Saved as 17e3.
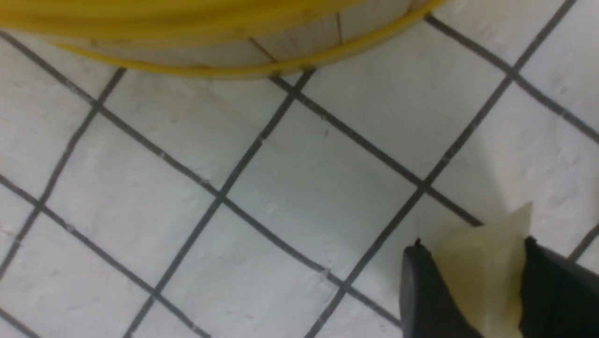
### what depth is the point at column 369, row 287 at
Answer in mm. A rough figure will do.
Roughly 138mm from the viewpoint.

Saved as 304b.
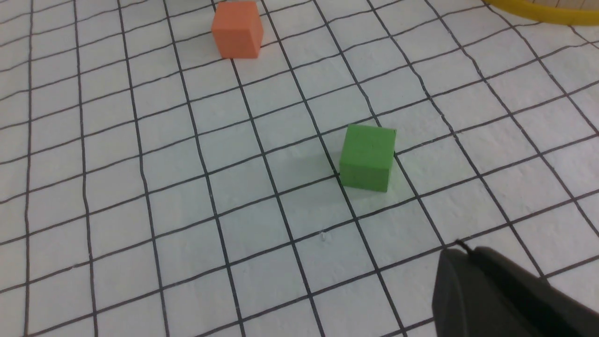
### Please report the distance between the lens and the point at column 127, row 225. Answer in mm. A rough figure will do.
Somewhere near 320mm.

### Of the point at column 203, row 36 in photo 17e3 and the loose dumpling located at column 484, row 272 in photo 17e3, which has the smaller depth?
It's the point at column 203, row 36 in photo 17e3.

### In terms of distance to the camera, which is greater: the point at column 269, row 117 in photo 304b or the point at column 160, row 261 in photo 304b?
The point at column 269, row 117 in photo 304b is deeper.

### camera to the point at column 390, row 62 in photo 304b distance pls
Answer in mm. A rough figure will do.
367mm.

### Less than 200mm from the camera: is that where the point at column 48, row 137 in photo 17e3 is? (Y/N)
Y

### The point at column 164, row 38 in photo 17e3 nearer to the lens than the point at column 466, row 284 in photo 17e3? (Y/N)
Y

